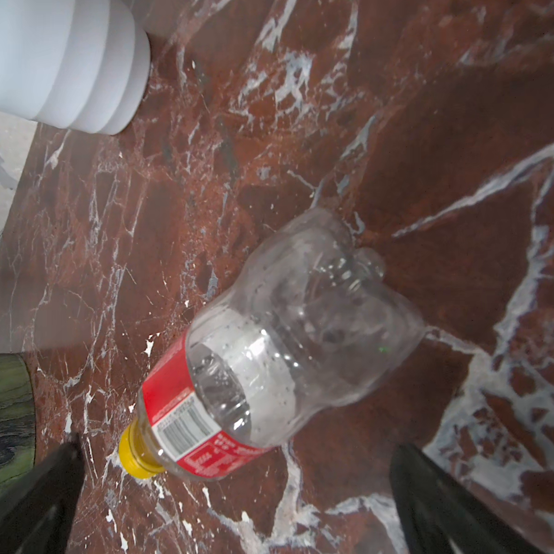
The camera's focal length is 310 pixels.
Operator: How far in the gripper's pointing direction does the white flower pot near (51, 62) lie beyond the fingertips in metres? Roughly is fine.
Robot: 0.18m
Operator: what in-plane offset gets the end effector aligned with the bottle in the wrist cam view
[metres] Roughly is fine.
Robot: right 0.02m and up 0.03m
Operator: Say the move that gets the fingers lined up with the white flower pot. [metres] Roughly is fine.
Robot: left 0.12m and up 0.11m
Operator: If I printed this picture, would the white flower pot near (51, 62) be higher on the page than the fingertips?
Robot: yes
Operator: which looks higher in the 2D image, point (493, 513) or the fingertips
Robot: the fingertips
